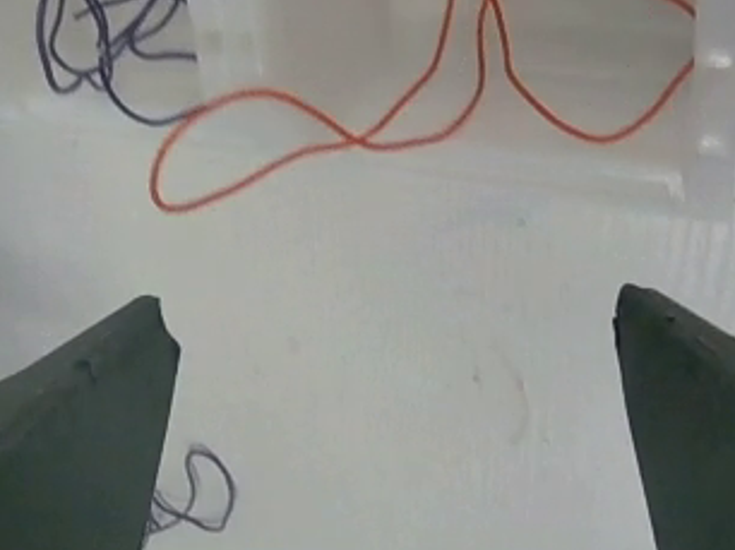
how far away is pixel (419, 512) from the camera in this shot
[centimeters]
40 centimetres

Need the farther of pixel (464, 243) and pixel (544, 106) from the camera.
pixel (464, 243)

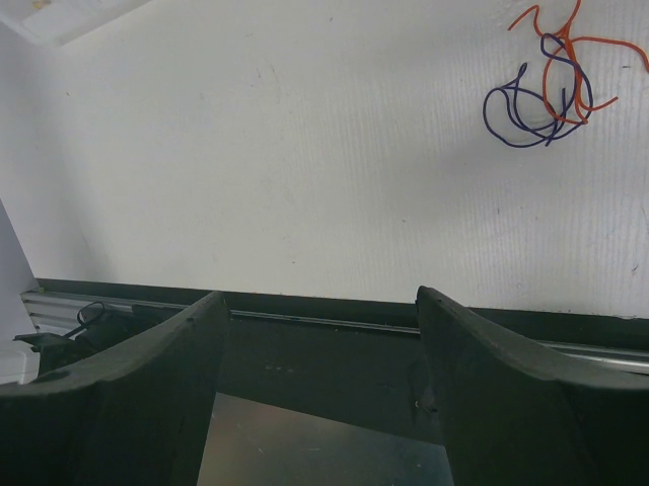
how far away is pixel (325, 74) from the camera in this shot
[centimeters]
34 centimetres

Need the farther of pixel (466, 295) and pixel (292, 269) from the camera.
pixel (292, 269)

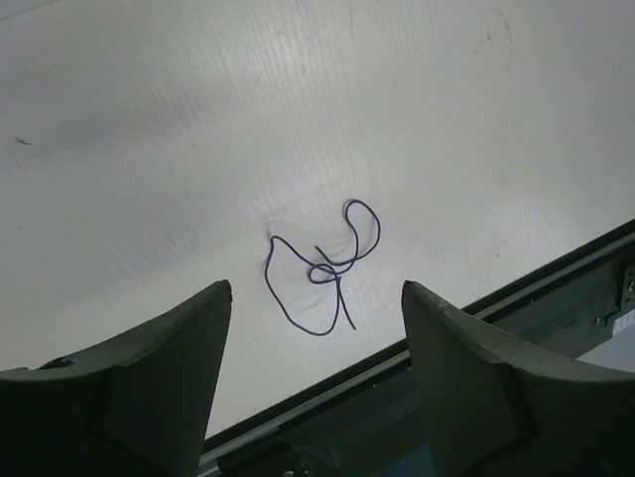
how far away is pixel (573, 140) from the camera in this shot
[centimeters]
34 centimetres

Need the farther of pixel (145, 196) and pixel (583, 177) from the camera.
pixel (583, 177)

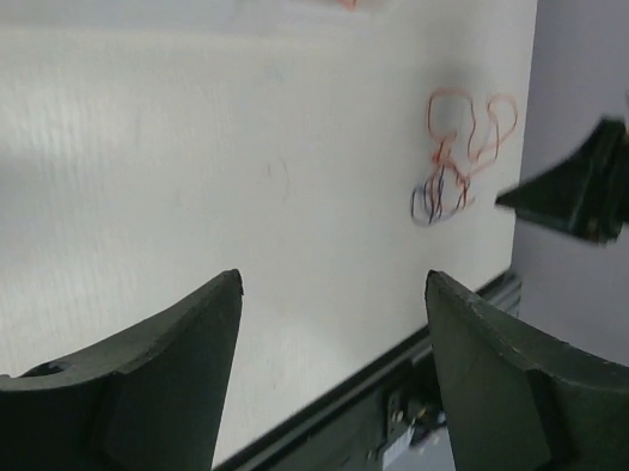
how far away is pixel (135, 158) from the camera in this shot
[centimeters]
28 centimetres

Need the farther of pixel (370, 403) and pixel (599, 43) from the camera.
pixel (599, 43)

